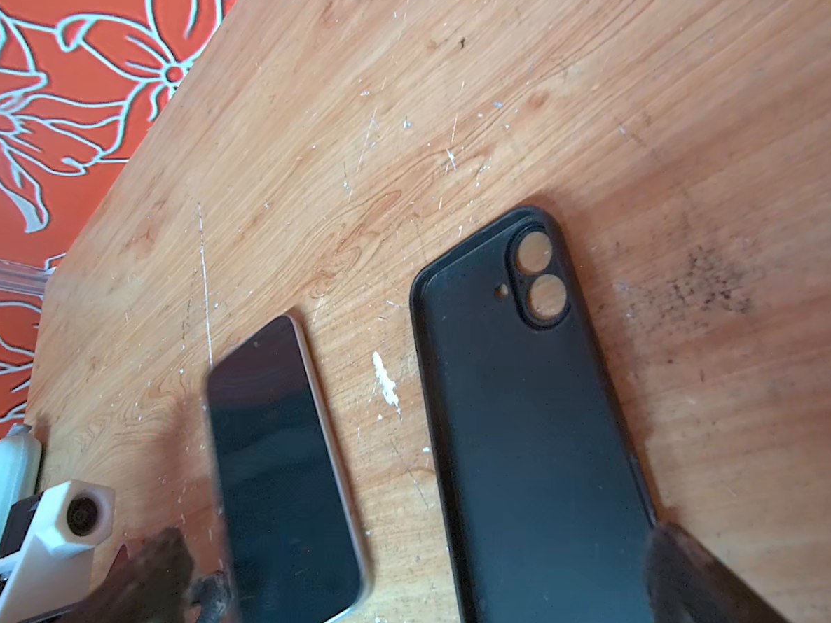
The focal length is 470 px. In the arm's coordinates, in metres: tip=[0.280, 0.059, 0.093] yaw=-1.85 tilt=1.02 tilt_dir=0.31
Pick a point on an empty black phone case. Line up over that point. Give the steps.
Empty black phone case: at (535, 469)
Spot straight below the gripper: (584, 518)
Gap right in the picture ≈ -0.015 m
Gap up in the picture ≈ 0.013 m
Picture right, in the arm's axes = (cos(yaw), sin(yaw)) = (cos(-1.85), sin(-1.85)) = (-0.276, -0.961)
Picture up, in the arm's axes = (-sin(yaw), cos(yaw)) = (0.961, -0.276)
Move = gap right × picture right + gap up × picture up = -0.015 × (-0.276, -0.961) + 0.013 × (0.961, -0.276) = (0.017, 0.011) m
Target = tip + move = (0.280, 0.059) + (0.017, 0.011) = (0.297, 0.070) m
Distance to move = √(0.017² + 0.011²) = 0.02025 m
Lined up already (within 0.02 m)? 0.02025 ≥ 0.02, so no
